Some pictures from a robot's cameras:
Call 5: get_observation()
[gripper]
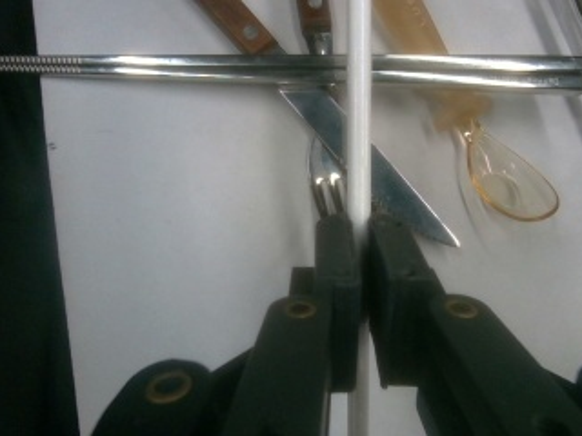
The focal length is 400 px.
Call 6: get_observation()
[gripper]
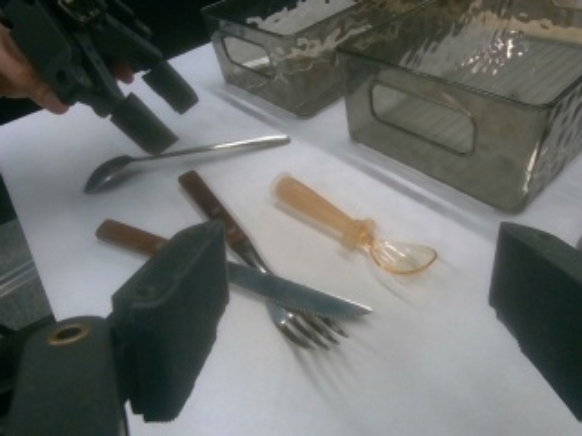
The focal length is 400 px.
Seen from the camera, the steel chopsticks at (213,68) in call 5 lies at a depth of sixteen centimetres.
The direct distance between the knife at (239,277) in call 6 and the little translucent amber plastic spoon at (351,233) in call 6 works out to seven centimetres.
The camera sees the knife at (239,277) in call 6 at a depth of twenty-four centimetres.
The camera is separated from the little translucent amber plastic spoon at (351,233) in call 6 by twenty-five centimetres.
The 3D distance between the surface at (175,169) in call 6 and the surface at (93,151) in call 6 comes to eleven centimetres.
